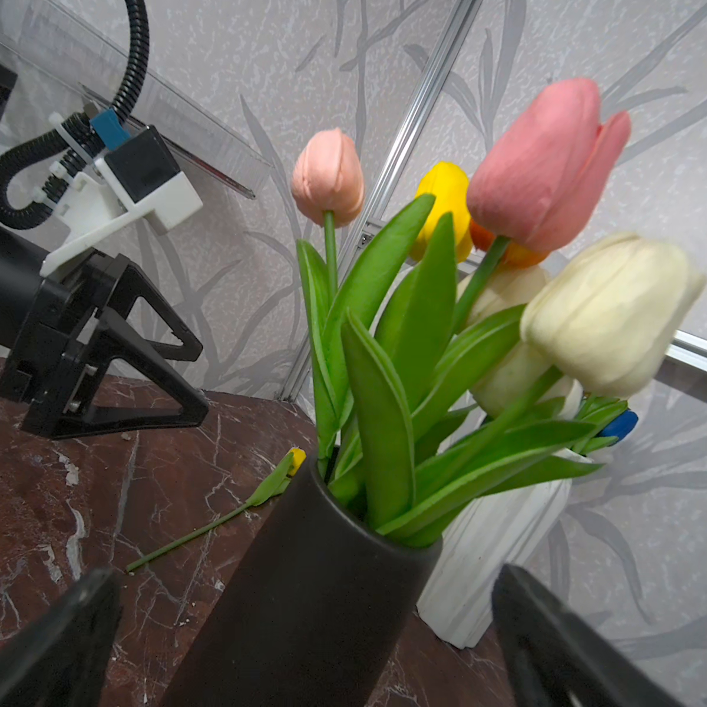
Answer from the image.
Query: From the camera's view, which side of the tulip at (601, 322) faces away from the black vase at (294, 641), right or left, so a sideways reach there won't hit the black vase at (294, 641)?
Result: right
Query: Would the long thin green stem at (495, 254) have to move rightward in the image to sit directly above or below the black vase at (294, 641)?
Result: no
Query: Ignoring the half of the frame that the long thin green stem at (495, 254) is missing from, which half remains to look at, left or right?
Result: right
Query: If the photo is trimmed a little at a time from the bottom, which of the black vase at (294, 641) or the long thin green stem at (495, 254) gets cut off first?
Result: the black vase
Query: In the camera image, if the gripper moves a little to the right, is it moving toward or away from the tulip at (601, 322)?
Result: toward
